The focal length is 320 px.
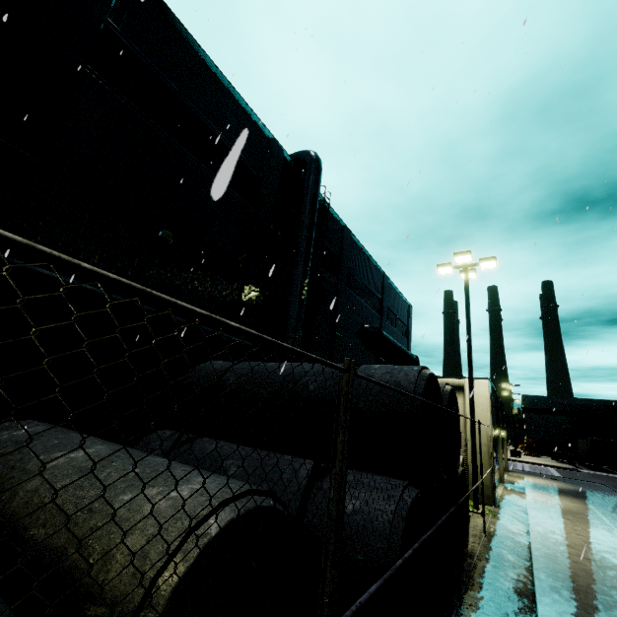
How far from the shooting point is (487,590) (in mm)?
5783

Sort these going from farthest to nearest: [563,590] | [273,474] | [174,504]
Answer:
[563,590], [273,474], [174,504]

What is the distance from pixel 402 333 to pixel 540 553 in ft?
82.3

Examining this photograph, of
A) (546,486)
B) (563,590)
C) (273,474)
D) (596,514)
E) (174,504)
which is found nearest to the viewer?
(174,504)

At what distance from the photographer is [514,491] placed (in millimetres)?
17334

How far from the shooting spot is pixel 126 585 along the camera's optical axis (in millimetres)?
2137

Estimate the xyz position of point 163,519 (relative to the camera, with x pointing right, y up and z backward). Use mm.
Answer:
(-1151, -1677, -2506)

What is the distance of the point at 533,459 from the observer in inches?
1747

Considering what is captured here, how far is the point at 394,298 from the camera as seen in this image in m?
30.4

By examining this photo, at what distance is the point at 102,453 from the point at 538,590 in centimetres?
768

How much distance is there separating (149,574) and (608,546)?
1256cm

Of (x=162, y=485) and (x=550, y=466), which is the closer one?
(x=162, y=485)

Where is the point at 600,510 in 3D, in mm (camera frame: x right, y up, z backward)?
(12910, -8886, -13902)

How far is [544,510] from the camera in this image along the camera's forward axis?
41.0 feet

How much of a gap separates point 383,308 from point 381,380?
2232 centimetres

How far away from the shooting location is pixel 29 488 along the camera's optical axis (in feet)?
11.2

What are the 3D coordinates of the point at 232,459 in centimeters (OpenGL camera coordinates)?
(-130, -258, -539)

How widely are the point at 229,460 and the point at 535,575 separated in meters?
6.62

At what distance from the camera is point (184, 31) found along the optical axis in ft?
36.9

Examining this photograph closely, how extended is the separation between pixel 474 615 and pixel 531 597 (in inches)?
87.3

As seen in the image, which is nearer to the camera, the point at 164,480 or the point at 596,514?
the point at 164,480

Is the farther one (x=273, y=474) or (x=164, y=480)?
(x=273, y=474)

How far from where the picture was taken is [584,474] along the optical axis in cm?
3381
